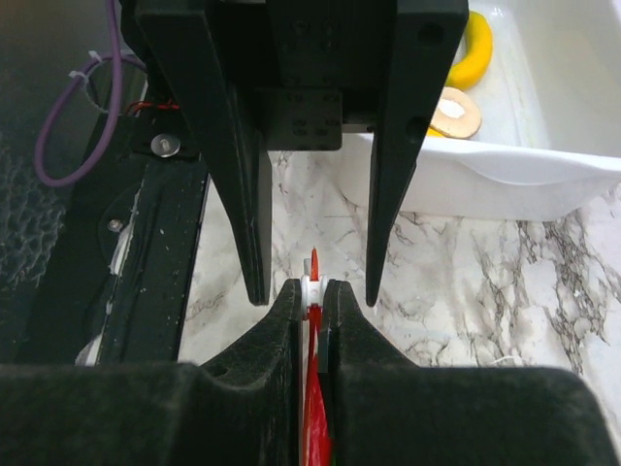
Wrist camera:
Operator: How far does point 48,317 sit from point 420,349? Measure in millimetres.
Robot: 331 millimetres or so.
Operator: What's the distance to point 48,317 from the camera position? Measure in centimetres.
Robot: About 37.3 centimetres from the camera.
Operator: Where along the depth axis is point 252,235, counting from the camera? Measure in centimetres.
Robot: Point 252,235 sits about 16.9 centimetres away.
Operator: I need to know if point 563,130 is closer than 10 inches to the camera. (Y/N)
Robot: N
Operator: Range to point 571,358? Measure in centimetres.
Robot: Depth: 39.7 centimetres.
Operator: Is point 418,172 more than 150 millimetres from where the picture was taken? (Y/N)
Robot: Y
